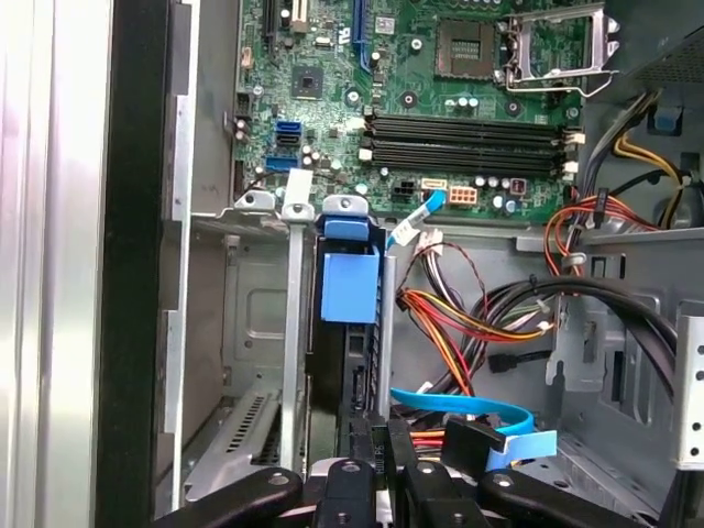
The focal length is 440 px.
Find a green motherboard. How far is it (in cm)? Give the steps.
Position in the image: (414, 65)
Endpoints: (236, 98), (579, 113)
Span in the image = sqrt((579 - 236)^2 + (113 - 98)^2) = 343 px
Real span ≈ 24.5 cm
Distance = focal length * real span / span in the image = 440 * 24.5 / 343 = 31.4 cm
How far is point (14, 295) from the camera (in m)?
0.146
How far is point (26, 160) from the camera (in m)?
0.145
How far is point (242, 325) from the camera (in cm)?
32.3
